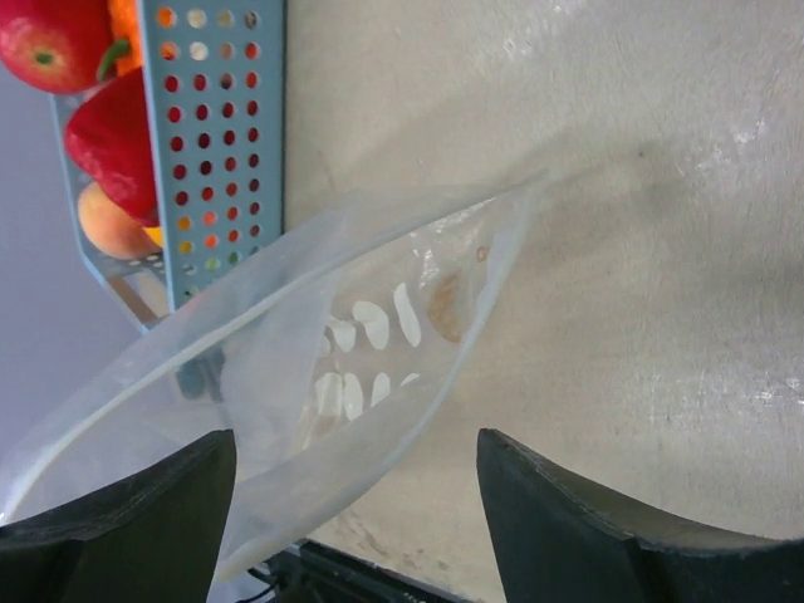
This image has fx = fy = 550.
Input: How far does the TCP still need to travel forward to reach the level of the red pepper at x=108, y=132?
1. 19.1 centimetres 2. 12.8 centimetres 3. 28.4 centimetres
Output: 1
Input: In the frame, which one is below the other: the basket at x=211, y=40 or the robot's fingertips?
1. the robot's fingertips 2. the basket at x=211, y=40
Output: 1
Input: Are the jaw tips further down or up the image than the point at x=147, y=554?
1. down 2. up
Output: 2
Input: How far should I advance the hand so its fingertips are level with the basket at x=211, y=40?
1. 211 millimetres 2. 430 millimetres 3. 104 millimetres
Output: 1
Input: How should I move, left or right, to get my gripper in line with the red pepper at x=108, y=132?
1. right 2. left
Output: 2
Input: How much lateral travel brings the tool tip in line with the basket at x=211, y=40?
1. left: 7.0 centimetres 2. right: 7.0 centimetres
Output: 1
